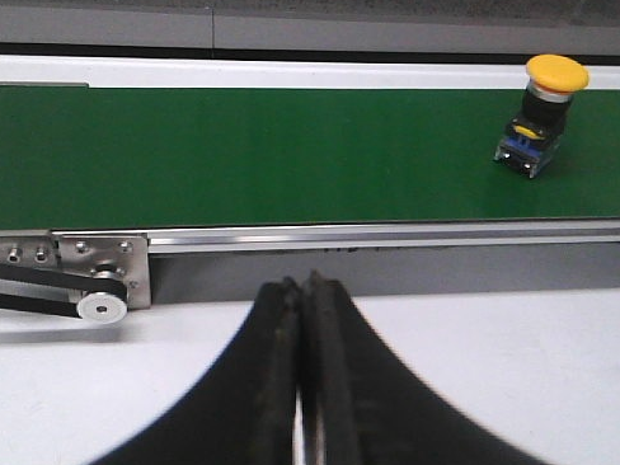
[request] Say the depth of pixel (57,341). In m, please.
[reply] About 0.387 m
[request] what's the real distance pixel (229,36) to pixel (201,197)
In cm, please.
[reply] About 29.4 cm
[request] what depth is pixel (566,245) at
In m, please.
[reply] About 0.484 m
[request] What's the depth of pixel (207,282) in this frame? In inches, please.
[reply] About 16.9 in
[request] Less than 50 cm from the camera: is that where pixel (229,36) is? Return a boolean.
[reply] False
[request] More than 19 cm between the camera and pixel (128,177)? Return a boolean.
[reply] True
